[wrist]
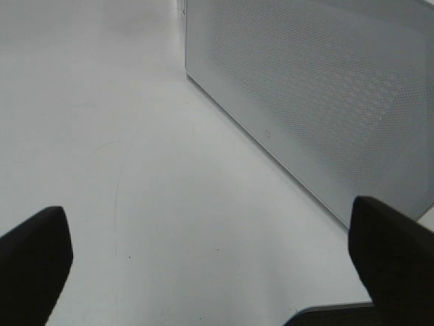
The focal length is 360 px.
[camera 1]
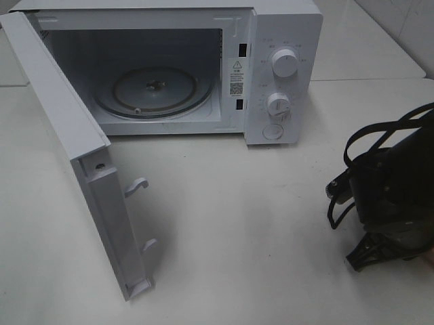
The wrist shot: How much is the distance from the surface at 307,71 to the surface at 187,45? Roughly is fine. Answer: 228 mm
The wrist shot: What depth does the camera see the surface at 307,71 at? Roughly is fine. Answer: 338 mm
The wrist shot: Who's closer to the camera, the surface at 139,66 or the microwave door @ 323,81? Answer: the microwave door @ 323,81
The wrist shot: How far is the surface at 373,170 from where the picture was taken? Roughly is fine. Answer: 325 mm
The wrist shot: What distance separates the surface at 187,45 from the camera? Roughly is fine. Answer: 508 mm
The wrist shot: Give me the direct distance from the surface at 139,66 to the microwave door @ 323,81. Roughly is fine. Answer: 326 mm
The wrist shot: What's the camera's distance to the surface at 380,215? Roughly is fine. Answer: 105 mm
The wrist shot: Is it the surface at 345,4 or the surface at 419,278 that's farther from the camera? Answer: the surface at 345,4
